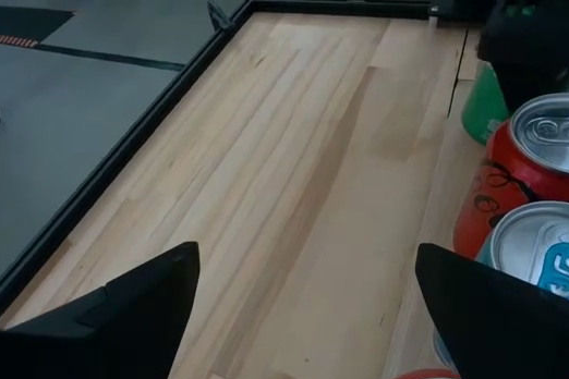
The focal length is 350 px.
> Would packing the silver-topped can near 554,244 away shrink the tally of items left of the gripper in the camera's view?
no
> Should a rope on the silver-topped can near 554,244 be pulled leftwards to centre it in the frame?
yes
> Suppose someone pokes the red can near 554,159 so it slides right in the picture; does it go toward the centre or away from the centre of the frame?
away from the centre
